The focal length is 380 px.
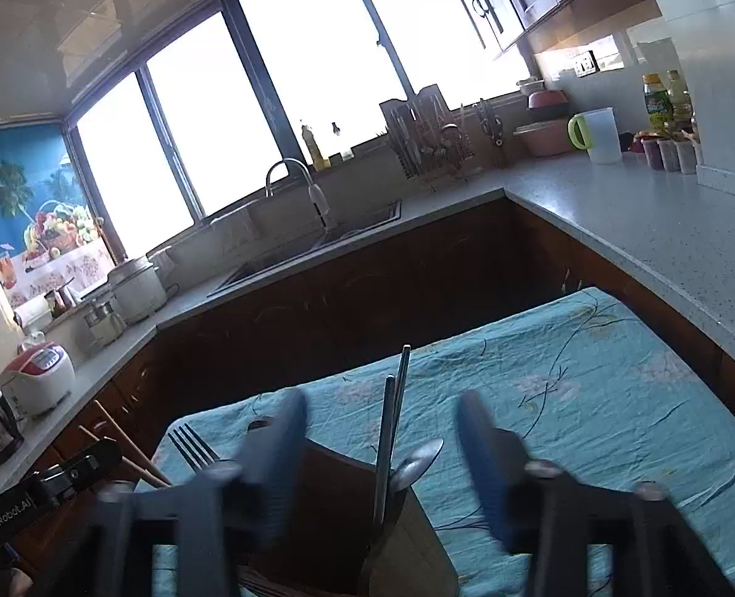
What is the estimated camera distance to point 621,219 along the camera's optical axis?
1.790 feet

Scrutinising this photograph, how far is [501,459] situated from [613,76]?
1443 millimetres

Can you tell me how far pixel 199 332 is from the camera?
1.41 meters

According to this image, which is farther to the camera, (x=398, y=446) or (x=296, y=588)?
(x=398, y=446)

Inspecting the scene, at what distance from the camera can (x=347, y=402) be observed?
0.51 m

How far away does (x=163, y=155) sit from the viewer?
1.87 metres

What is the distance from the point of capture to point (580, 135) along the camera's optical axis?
0.91 metres

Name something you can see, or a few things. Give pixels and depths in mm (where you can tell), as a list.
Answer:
- fork (195, 452)
- spoon (420, 462): 163 mm
- holder (368, 546)

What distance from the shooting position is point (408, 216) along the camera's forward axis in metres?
1.22

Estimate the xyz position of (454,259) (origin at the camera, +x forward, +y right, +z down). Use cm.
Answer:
(120.9, 28.2, -12.7)

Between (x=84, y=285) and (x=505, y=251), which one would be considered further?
(x=84, y=285)

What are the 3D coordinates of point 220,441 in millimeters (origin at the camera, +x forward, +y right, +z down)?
(538, -233, 224)

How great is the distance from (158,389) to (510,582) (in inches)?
57.52

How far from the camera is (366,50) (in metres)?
1.60

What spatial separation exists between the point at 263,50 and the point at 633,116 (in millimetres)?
1746

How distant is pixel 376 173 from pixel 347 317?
0.69 metres

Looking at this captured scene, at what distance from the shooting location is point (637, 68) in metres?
0.79

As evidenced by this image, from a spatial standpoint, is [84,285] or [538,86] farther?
[84,285]
